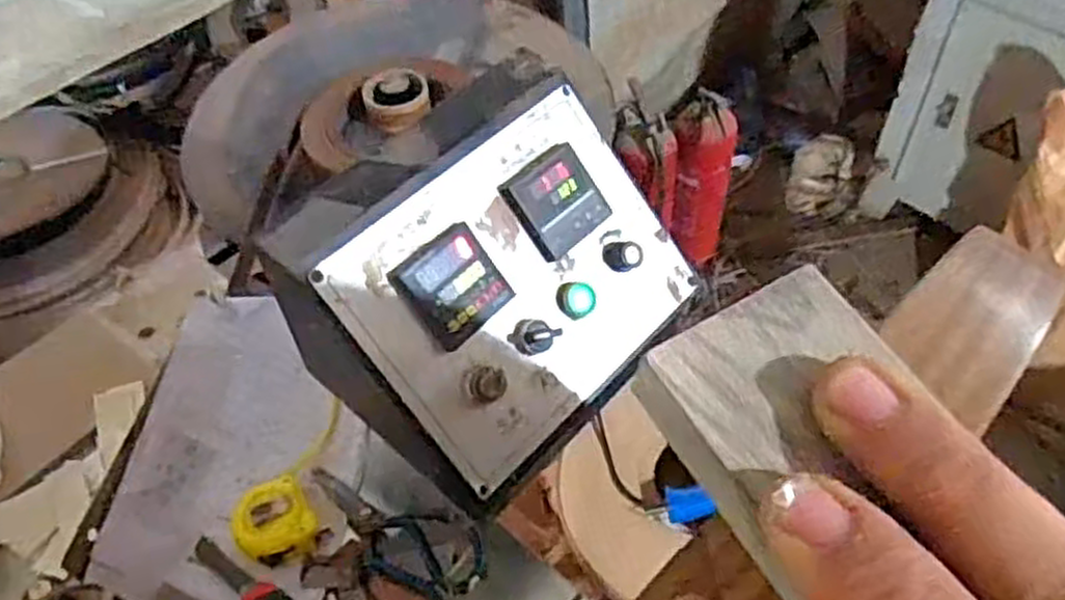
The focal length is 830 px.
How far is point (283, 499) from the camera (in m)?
0.740
